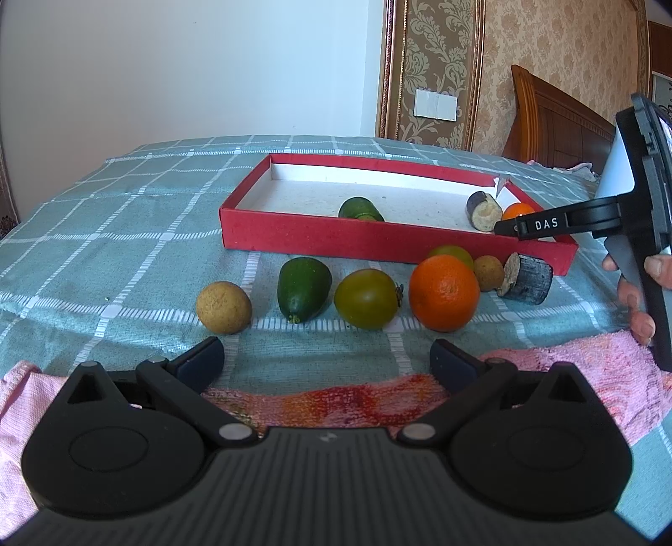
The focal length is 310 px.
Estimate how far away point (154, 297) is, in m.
0.187
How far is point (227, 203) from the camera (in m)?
0.236
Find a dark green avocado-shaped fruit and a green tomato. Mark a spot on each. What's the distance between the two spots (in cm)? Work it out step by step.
Dark green avocado-shaped fruit: at (303, 288), depth ≈ 17.2 cm
Green tomato: at (366, 298), depth ≈ 16.3 cm
Difference in the image plane ≈ 3.4 cm
Depth difference = 17.2 − 16.3 = 0.9 cm
Straight-line distance = √(difference in the image plane² + depth difference²) = √(3.4² + 0.9²) = 3.5 cm
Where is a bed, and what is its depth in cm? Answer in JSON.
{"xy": [126, 210], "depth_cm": 30.2}
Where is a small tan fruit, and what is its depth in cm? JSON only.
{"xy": [488, 272], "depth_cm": 20.6}
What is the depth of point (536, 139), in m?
0.987
